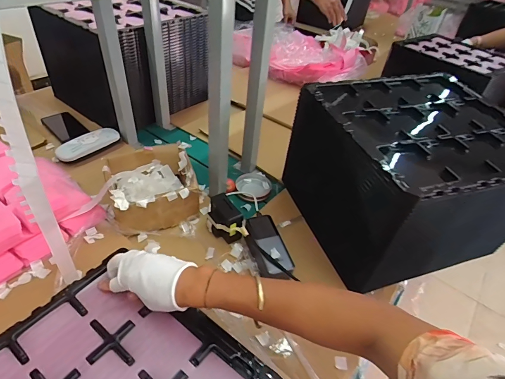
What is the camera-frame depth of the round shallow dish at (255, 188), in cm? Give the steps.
Edge pixels: (235, 186), (271, 186)
True size parallel to the image plane ≈ 8.8 cm
Size in the image = 271 - 235 = 36 px
Focal length ≈ 320 px
Depth = focal length · true size / size in the image = 320 · 8.8 / 36 = 78.2 cm
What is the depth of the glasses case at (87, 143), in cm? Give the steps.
Edge pixels: (56, 157), (117, 130)
True size parallel to the image plane ≈ 16.8 cm
Size in the image = √((117 - 56)² + (157 - 130)²) = 67 px
Depth = focal length · true size / size in the image = 320 · 16.8 / 67 = 80.2 cm
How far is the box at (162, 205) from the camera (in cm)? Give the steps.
Edge pixels: (102, 200), (199, 200)
True size parallel to the image plane ≈ 20.4 cm
Size in the image = 199 - 102 = 97 px
Depth = focal length · true size / size in the image = 320 · 20.4 / 97 = 67.3 cm
